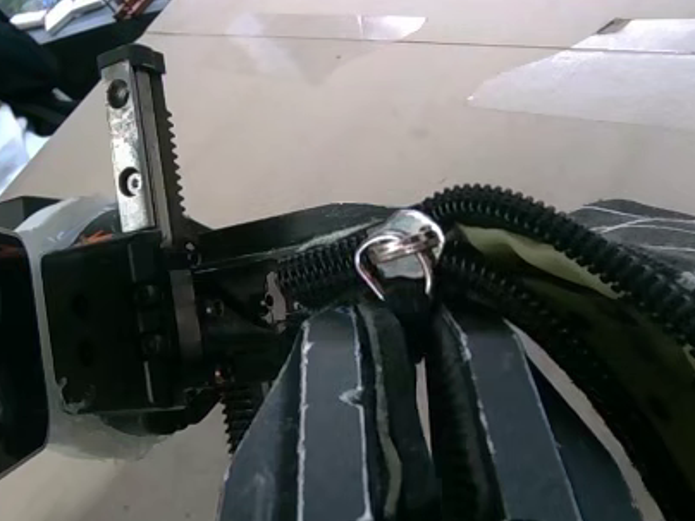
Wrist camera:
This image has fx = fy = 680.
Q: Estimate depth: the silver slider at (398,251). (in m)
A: I'd estimate 0.09 m.
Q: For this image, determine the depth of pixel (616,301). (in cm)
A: Roughly 8 cm.
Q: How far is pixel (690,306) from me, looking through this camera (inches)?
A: I'd say 3 in.
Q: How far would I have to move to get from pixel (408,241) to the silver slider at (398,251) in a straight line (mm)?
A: About 2 mm apart.
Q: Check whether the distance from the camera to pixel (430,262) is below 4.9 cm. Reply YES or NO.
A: NO
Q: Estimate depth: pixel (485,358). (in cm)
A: The camera is 8 cm from pixel (485,358).
